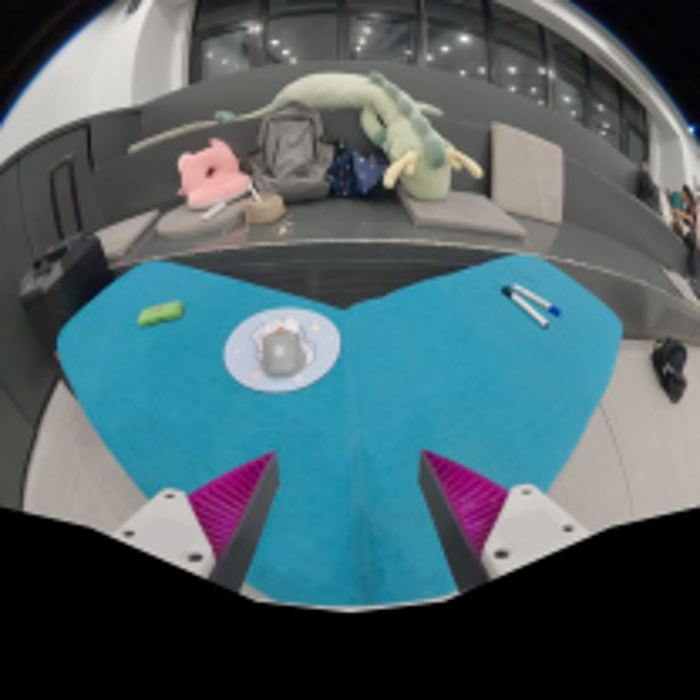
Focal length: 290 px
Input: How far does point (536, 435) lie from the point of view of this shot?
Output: Roughly 368 mm.
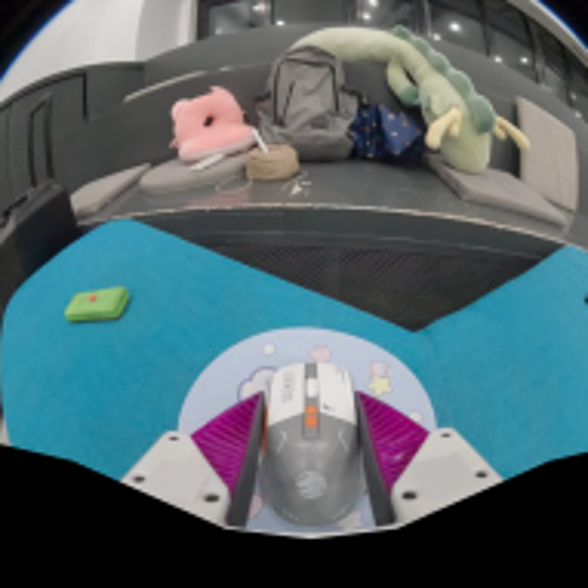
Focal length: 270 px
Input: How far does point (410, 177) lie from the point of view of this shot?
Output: Roughly 708 mm.
